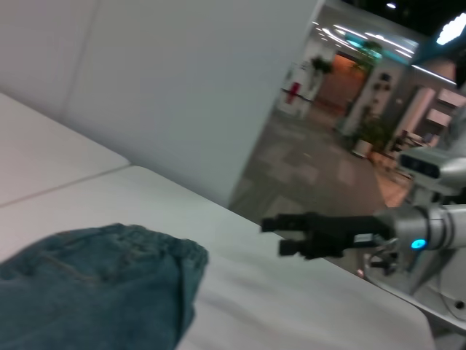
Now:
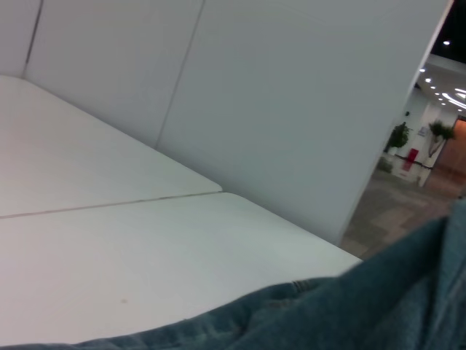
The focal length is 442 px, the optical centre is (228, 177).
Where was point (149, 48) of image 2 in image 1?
[49, 23]
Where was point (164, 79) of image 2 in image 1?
[66, 56]
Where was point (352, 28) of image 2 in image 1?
[237, 26]
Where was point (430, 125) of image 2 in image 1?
[312, 60]
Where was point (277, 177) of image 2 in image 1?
[178, 151]
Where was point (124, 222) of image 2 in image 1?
[56, 213]
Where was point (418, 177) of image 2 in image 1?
[299, 110]
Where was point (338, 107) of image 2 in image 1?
[228, 94]
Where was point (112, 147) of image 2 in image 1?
[22, 127]
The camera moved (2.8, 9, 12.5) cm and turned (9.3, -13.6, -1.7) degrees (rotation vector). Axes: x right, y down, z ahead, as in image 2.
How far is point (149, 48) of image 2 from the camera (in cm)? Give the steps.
In image 1: (49, 23)
Lens distortion: small
Without the rotation = (49, 23) rotated by (-9.3, 13.6, 1.7) degrees = (170, 104)
Disparity in y = 104 - 48 = 56 px
Pixels from centre = 104 - 177 = -73 px
Depth = (focal length × move down - pixels from centre × move ahead) / disparity = (442 × 9 - (-73) × 12.5) / 56 = (3978 - (-912.5)) / 56 = 4890.5 / 56 = 87.3 cm
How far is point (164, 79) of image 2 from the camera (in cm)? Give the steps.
In image 1: (66, 56)
Lens distortion: small
Without the rotation = (66, 56) rotated by (-9.3, 13.6, 1.7) degrees = (183, 132)
Disparity in y = 132 - 79 = 53 px
Pixels from centre = 132 - 177 = -45 px
Depth = (focal length × move down - pixels from centre × move ahead) / disparity = (442 × 9 - (-45) × 12.5) / 53 = (3978 - (-562.5)) / 53 = 4540.5 / 53 = 85.7 cm
